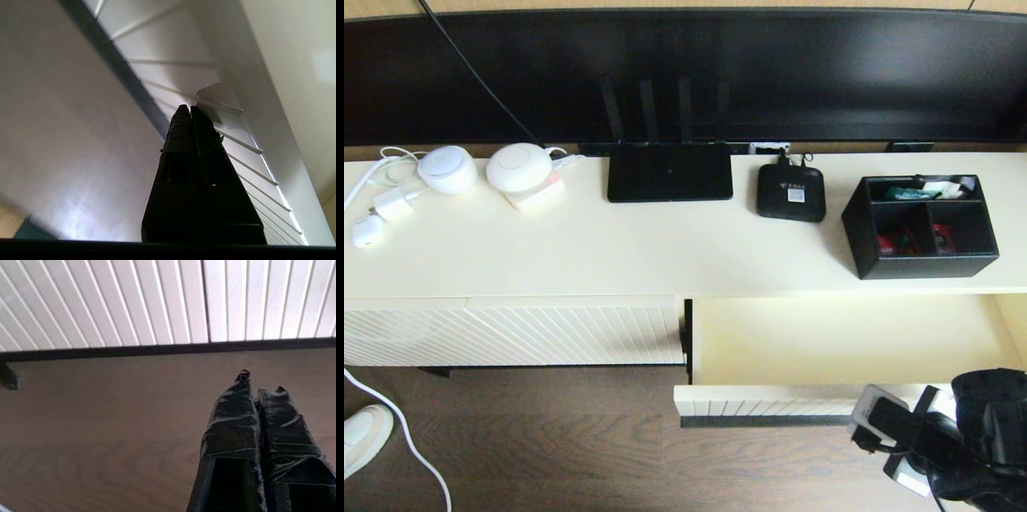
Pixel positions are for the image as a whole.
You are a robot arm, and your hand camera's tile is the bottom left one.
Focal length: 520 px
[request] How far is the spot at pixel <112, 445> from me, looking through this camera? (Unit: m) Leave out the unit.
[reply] 0.770
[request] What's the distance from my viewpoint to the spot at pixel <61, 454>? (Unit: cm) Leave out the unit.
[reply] 77.6
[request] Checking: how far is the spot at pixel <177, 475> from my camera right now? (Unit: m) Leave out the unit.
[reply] 0.735
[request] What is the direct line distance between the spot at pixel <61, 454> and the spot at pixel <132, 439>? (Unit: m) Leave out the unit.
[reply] 0.108
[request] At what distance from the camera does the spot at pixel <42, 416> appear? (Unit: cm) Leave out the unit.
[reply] 80.7
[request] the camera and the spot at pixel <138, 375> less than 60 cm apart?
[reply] No.
